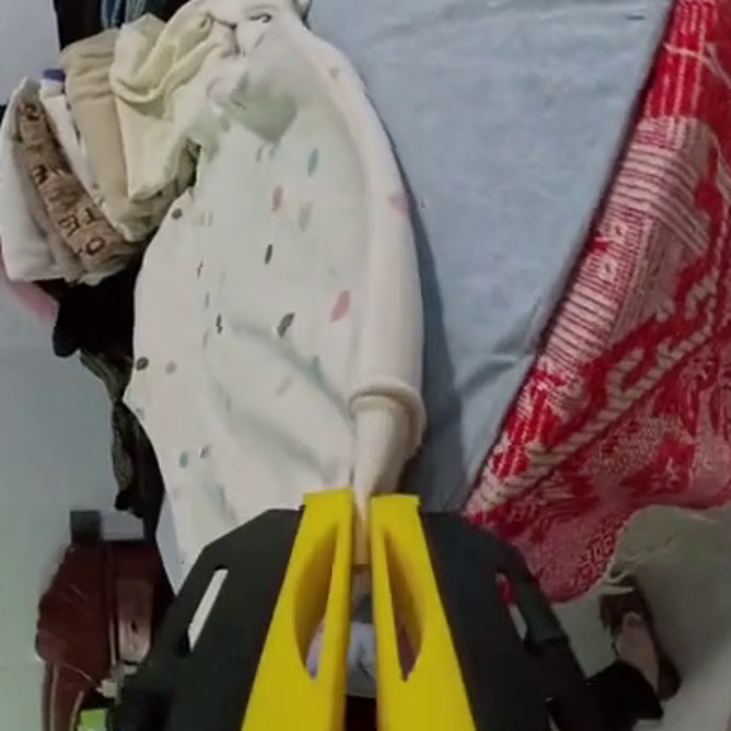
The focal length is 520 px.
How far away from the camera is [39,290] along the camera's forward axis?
3.146ft

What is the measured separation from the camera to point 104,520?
1554 mm

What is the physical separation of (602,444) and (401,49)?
0.271m

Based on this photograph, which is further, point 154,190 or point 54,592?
point 54,592

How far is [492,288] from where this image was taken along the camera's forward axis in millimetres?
229

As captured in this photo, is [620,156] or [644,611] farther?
[644,611]

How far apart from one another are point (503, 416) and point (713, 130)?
146 millimetres

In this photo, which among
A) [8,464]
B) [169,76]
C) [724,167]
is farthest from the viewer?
[8,464]

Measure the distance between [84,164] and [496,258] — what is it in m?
0.902

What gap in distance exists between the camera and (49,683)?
4.910 feet

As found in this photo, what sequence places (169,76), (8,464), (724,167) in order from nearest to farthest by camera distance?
(724,167)
(169,76)
(8,464)

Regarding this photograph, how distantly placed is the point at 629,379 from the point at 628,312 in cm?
3.4

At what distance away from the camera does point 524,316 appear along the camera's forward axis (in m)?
0.210

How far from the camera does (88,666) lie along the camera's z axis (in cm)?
149.7

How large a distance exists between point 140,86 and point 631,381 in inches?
36.10

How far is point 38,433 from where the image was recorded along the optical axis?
4.561 ft

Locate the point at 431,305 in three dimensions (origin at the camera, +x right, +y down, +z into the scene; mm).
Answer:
(32, -31, 261)

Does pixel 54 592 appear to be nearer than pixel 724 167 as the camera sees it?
No

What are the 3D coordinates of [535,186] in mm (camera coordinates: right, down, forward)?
(71, -79, 217)

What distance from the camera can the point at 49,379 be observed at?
1378mm

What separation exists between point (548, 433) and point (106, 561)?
5.564 feet

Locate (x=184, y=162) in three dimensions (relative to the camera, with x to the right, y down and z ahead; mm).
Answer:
(-279, -334, 793)

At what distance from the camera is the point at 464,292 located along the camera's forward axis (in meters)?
0.245
